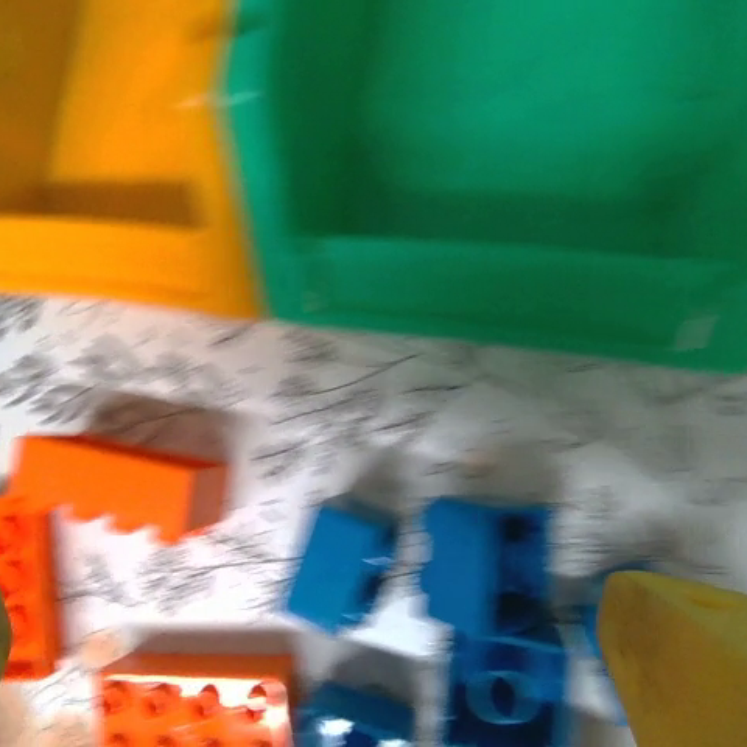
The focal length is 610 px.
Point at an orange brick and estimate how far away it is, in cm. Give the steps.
Location: (5, 537)
Opposite edges: (2, 497), (18, 679)
Apparent size = √((18 - 2)² + (679 - 497)²) = 183 px
True size ≈ 6.4 cm
Distance = focal length × true size / apparent size = 610 × 6.4 / 183 = 21.3 cm
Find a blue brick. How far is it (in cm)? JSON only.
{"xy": [347, 559], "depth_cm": 16.0}
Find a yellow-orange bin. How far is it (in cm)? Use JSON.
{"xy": [36, 140], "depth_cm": 22.7}
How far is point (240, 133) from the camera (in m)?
0.132
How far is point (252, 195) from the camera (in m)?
0.143
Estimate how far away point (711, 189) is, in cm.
15.3
